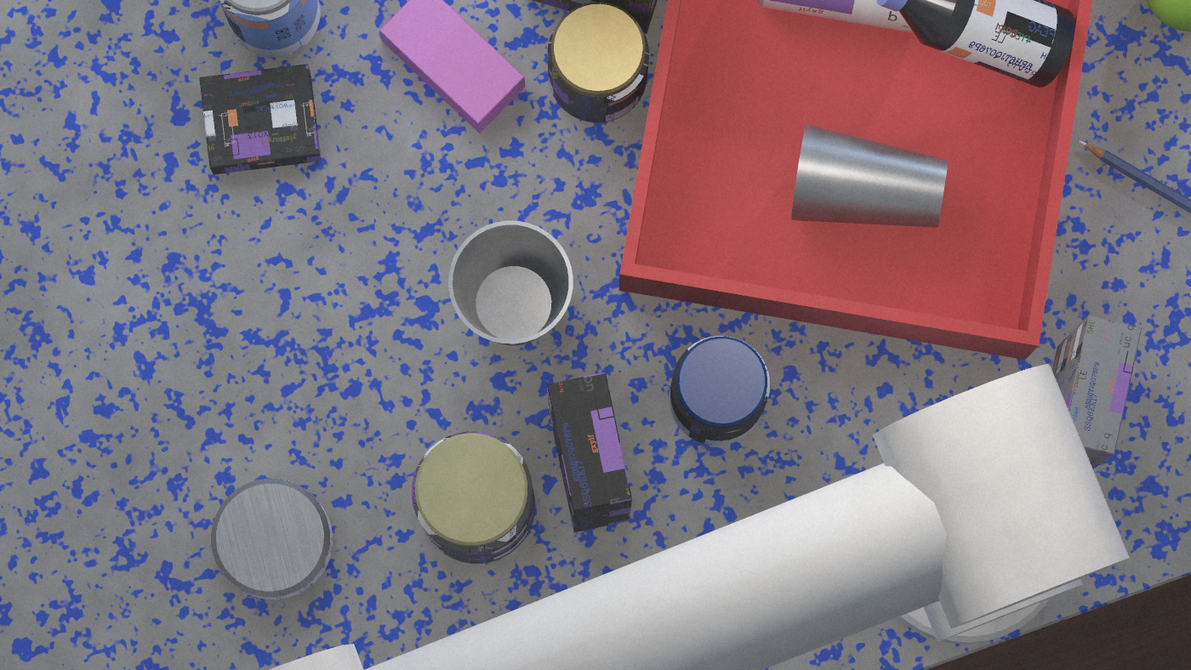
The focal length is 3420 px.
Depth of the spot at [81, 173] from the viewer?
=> 2.51 metres
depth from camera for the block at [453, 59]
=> 2.48 metres
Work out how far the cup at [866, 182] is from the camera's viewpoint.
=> 2.43 metres
